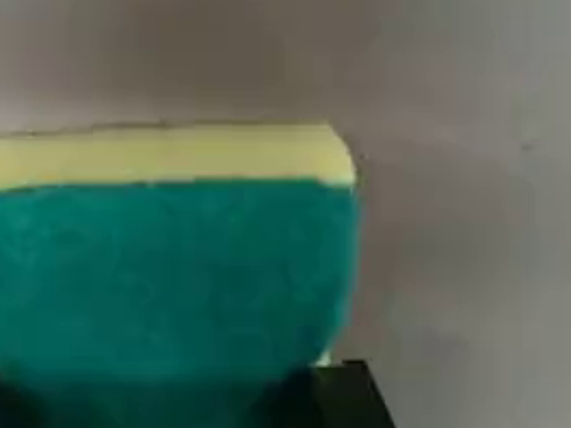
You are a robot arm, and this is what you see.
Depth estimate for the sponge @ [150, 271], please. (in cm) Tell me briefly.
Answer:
Around 13.1cm.
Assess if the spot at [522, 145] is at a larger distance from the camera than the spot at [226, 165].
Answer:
Yes
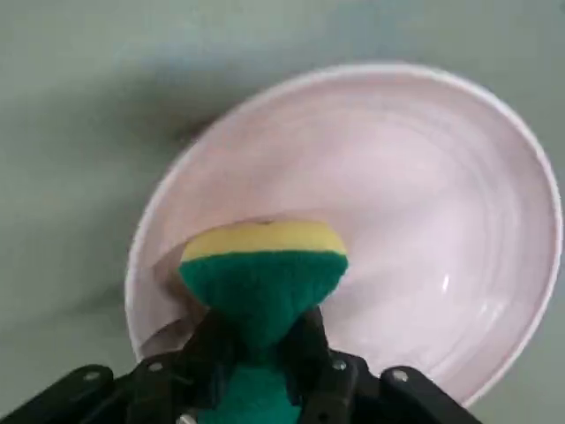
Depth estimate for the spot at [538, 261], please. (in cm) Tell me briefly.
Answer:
Around 16.6cm.
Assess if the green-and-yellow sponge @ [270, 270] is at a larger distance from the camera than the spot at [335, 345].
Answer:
No
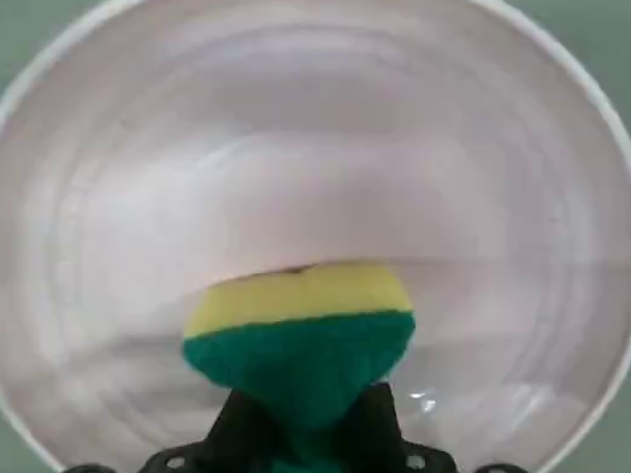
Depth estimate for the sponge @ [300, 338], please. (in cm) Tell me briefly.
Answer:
Around 12.8cm.
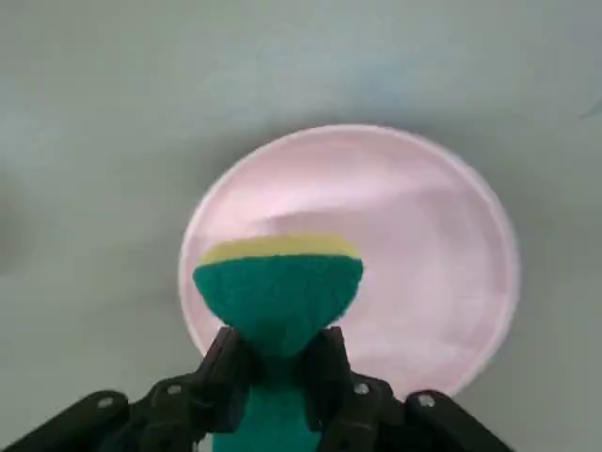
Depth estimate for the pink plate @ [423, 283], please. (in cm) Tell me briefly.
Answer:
Around 23.3cm.
